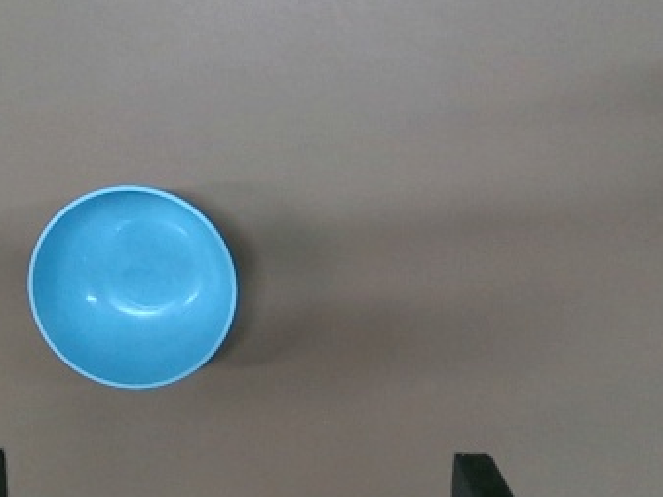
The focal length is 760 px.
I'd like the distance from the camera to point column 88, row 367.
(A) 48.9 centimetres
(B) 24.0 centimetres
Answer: A
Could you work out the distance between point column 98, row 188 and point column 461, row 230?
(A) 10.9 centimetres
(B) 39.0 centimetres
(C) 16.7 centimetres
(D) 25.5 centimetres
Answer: D
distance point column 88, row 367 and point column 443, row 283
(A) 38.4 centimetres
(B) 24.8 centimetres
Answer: B
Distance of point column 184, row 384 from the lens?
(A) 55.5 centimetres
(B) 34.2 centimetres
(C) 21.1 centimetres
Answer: A
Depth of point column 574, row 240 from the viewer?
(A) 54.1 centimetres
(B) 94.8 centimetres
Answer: A
